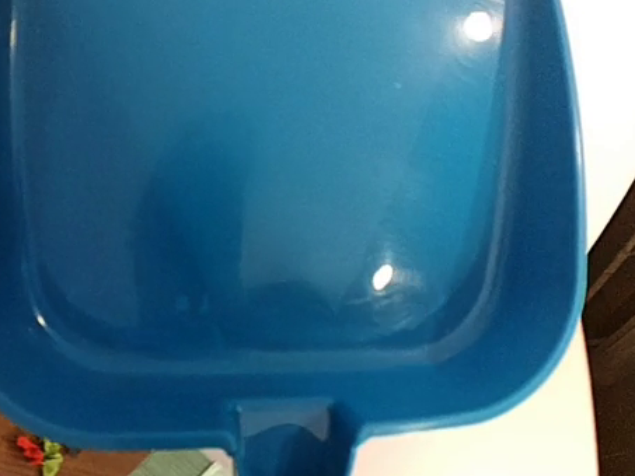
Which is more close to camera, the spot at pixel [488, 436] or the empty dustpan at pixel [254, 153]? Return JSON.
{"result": "empty dustpan at pixel [254, 153]"}

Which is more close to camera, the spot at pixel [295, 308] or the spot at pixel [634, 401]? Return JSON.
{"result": "spot at pixel [295, 308]"}

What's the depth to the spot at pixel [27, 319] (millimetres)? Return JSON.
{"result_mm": 74}

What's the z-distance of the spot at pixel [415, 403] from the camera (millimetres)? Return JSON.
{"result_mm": 76}

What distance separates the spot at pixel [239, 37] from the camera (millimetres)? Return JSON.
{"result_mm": 86}

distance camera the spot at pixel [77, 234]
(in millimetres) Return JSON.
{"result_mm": 80}

